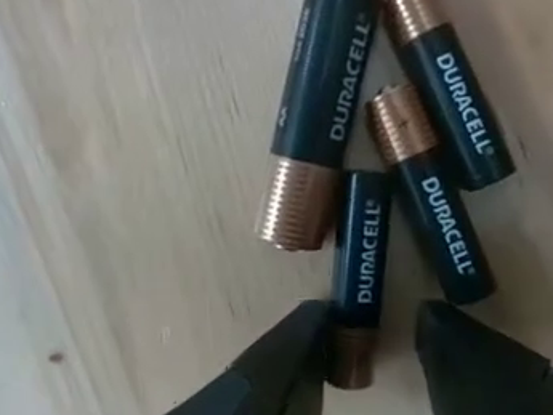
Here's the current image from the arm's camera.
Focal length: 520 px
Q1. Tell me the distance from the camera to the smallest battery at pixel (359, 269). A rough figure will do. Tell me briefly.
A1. Roughly 96 mm from the viewpoint.

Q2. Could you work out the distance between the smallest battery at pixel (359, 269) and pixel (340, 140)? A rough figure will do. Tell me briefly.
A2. Roughly 24 mm in a straight line.

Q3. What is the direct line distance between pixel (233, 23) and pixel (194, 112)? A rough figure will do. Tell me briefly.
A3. Close to 19 mm.

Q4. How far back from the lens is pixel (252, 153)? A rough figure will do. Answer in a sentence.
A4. Pixel (252, 153) sits about 108 mm away.

